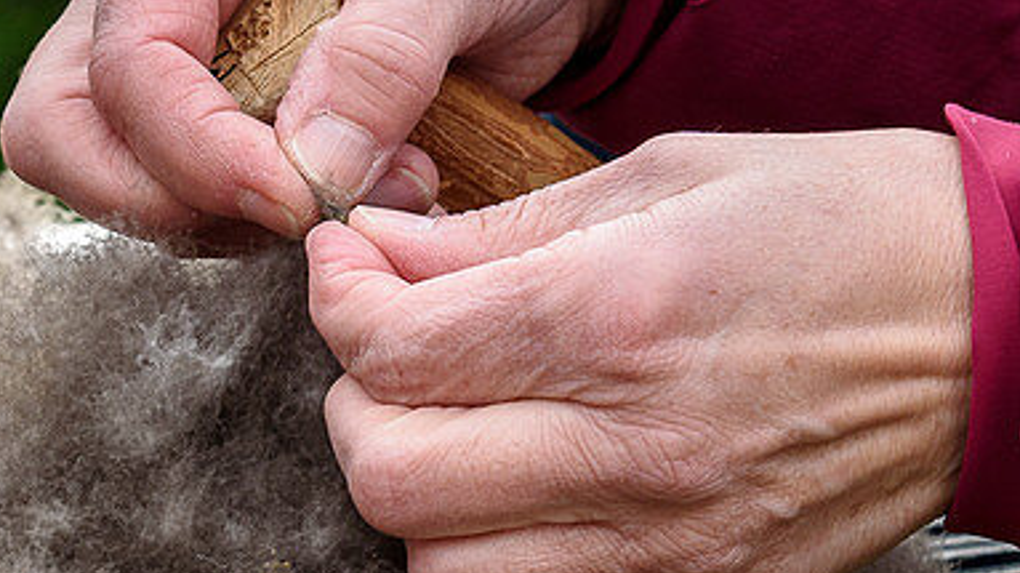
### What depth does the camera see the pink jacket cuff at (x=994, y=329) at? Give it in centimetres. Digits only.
80.6

